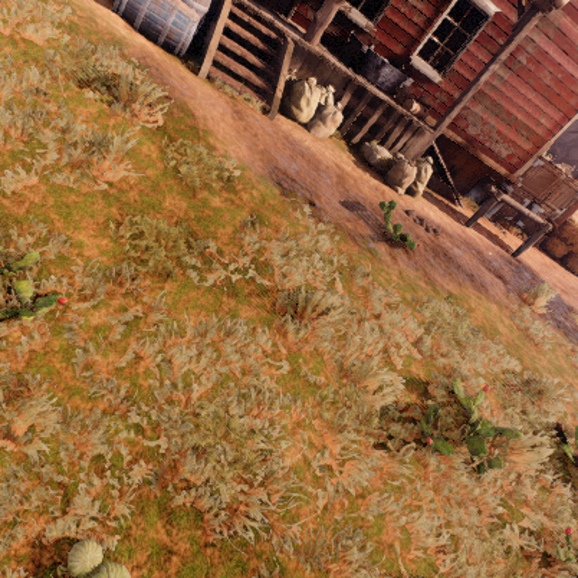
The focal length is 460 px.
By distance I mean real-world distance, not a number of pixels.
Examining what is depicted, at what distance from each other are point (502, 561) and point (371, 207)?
4.46 metres

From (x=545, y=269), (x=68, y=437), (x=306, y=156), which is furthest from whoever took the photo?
(x=545, y=269)

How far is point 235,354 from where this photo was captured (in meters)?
3.43

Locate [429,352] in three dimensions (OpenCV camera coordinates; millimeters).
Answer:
(1360, 626, 4761)

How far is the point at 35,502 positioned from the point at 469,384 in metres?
4.07

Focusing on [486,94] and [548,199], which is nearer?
[486,94]

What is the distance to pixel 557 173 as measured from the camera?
12651mm

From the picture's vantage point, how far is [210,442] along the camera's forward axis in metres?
2.89

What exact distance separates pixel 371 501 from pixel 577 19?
1123 cm

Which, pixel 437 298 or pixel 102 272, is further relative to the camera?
pixel 437 298

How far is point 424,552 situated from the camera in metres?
3.38

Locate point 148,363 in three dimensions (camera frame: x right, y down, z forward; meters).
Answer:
(-0.98, 0.50, 3.09)

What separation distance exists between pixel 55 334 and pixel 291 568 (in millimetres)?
2059

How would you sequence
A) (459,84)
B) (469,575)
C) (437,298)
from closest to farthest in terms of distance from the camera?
1. (469,575)
2. (437,298)
3. (459,84)

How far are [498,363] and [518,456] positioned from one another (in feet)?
5.25

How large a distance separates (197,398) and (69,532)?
109 cm

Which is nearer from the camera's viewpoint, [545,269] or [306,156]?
[306,156]

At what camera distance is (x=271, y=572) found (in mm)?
2747

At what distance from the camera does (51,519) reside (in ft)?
7.64

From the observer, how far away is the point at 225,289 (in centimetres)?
381

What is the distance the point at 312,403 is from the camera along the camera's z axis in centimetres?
365

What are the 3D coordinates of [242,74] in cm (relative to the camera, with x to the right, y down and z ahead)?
(-72, -317, 664)

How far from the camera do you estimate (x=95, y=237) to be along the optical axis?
3425 millimetres
